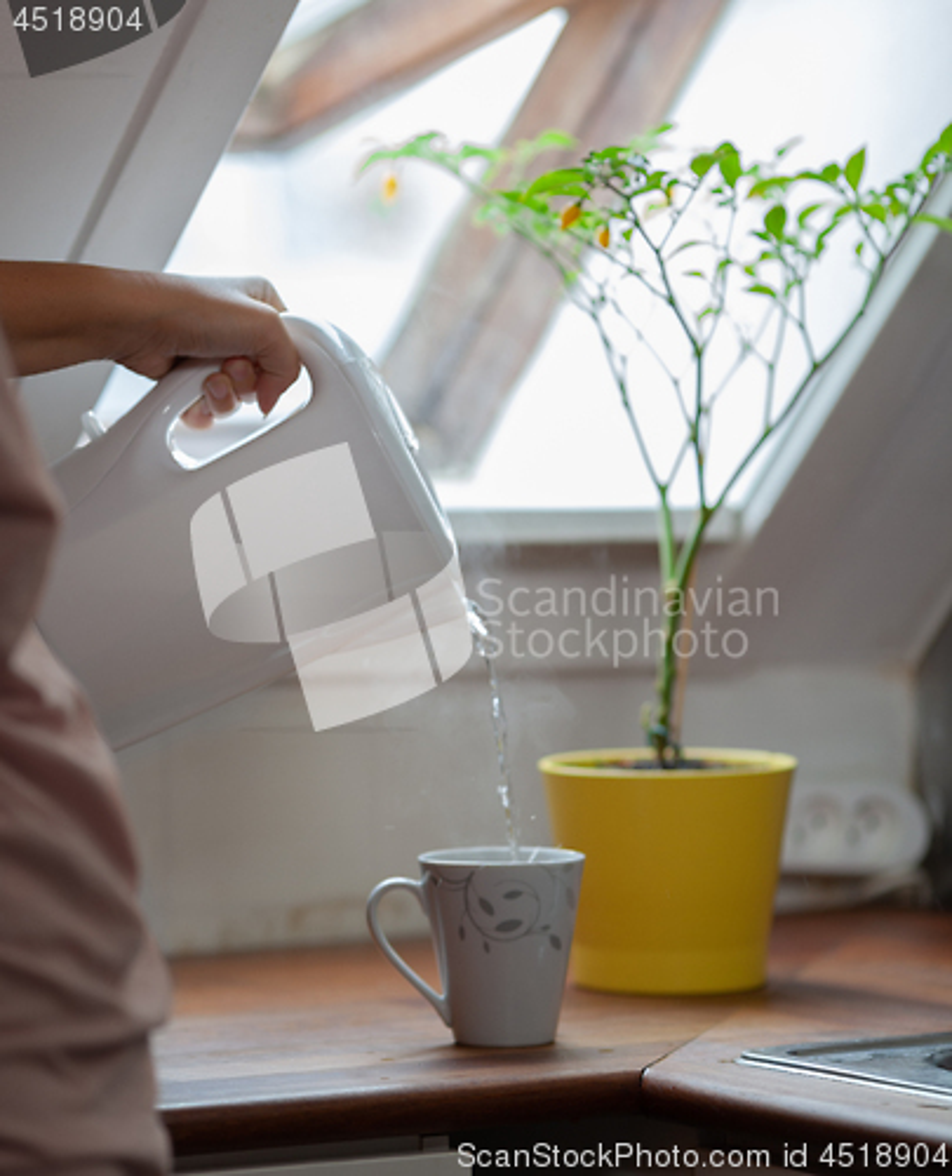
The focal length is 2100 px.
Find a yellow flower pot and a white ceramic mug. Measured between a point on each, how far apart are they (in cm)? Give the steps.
Yellow flower pot: at (671, 866), depth ≈ 126.1 cm
White ceramic mug: at (494, 939), depth ≈ 112.0 cm
Offset across the image ≈ 10.9 cm
Depth offset = 126.1 - 112.0 = 14.1 cm
Straight-line distance = sqrt(offset across the image^2 + depth offset^2) = sqrt(10.9^2 + 14.1^2) = 17.8 cm
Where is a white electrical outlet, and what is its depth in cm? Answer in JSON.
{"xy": [854, 829], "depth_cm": 155.0}
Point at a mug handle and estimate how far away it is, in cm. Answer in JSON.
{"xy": [389, 949], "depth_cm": 115.2}
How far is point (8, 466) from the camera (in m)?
0.736
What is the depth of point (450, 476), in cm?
157.4
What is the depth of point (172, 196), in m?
1.240
